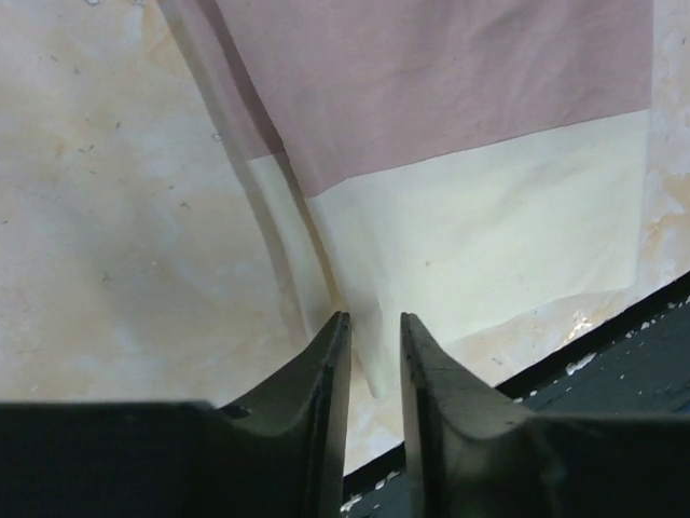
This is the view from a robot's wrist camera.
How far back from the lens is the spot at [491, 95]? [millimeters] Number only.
159

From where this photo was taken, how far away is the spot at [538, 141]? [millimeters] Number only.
169

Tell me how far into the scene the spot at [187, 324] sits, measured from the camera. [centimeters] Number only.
15

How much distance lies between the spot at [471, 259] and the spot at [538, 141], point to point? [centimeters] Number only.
5

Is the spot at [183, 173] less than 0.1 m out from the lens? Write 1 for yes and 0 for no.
0

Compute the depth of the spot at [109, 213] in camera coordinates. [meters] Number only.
0.14

